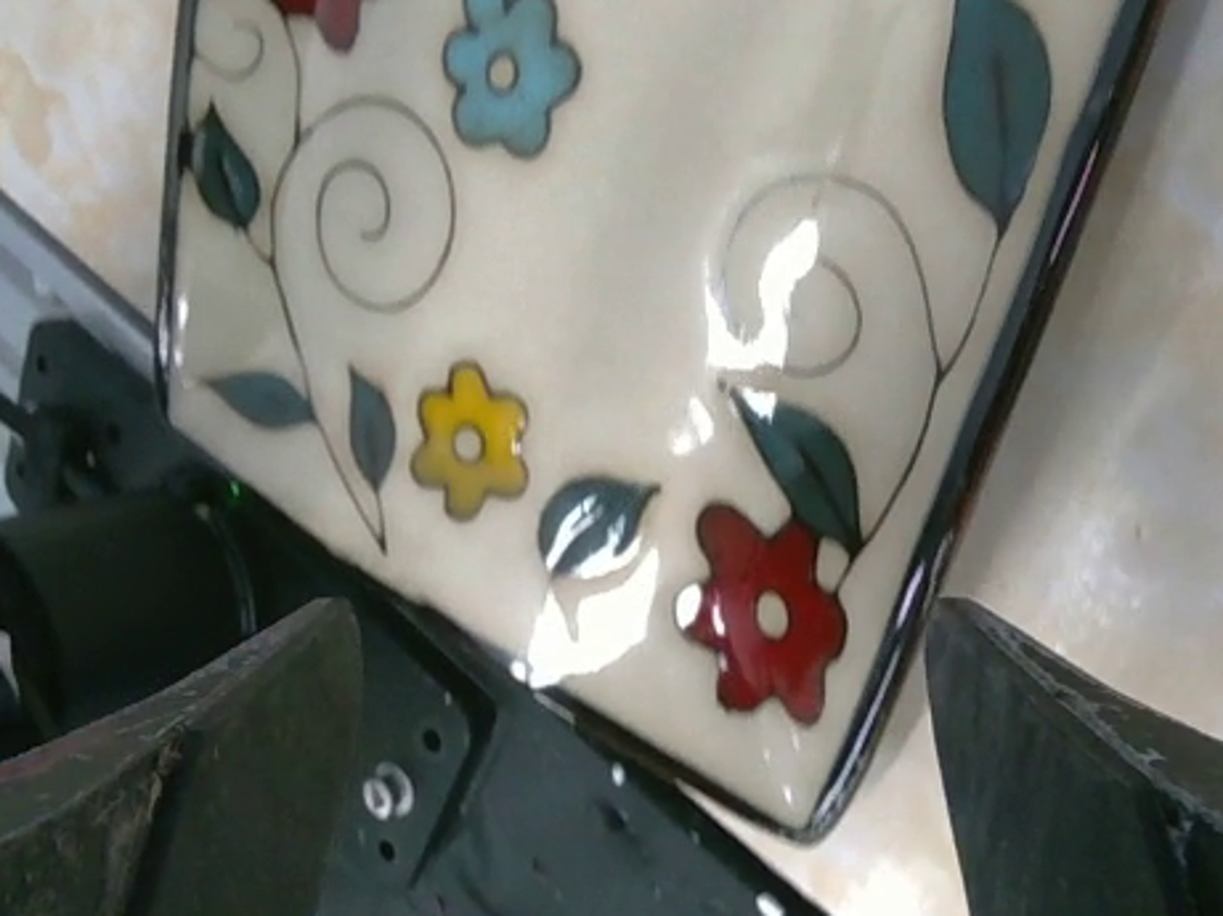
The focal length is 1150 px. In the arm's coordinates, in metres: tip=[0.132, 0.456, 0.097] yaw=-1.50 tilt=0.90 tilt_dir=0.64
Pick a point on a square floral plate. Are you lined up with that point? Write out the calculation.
Square floral plate: at (611, 168)
Spot straight below the gripper: (854, 537)
Offset right in the image ≈ -0.057 m
Offset up in the image ≈ 0.067 m
Image right, in the arm's axes = (cos(yaw), sin(yaw)) = (cos(-1.50), sin(-1.50)) = (0.071, -0.997)
Image up, in the arm's axes = (-sin(yaw), cos(yaw)) = (0.997, 0.071)
Move = offset right · image right + offset up · image up = -0.057 · (0.071, -0.997) + 0.067 · (0.997, 0.071) = (0.063, 0.062) m
Target = tip + move = (0.132, 0.456) + (0.063, 0.062) = (0.195, 0.518) m
Length of the move = √(0.063² + 0.062²) = 0.088 m
Lined up (within 0.02 m)? 0.088 ≥ 0.02, so no
